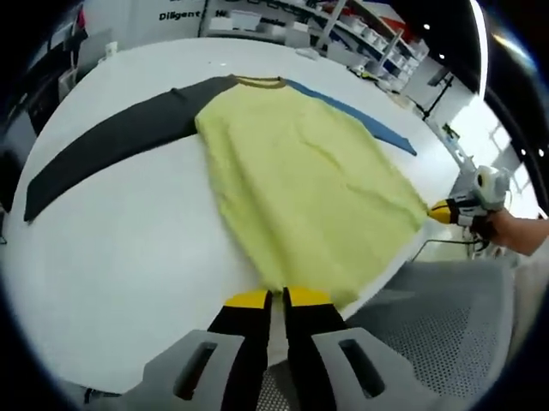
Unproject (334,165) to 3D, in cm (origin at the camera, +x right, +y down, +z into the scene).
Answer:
(8.0, -5.5, 24.3)

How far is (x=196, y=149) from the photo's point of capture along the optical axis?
0.190 m

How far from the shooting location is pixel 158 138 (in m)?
0.179

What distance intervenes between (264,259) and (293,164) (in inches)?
4.75

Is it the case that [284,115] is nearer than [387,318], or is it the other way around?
[387,318]

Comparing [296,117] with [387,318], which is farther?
[296,117]

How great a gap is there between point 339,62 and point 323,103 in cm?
133.2

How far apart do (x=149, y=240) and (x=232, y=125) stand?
6.93 inches

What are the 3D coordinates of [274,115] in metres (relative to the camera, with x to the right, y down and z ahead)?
(-0.005, -0.147, 0.272)

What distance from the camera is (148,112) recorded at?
19.8cm

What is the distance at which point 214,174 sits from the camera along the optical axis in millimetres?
179

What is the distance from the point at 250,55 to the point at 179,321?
730 mm

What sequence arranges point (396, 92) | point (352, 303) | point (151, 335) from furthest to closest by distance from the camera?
point (396, 92)
point (352, 303)
point (151, 335)

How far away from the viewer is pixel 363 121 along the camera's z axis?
393 mm

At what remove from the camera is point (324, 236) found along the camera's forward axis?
6.96 inches

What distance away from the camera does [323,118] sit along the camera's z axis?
320 mm

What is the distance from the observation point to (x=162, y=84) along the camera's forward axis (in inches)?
9.81

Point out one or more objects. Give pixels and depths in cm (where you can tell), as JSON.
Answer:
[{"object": "grey mesh chair", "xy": [445, 326]}, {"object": "yellow shirt", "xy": [299, 181], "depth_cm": 20.6}, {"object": "white table", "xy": [128, 257], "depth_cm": 11.1}]
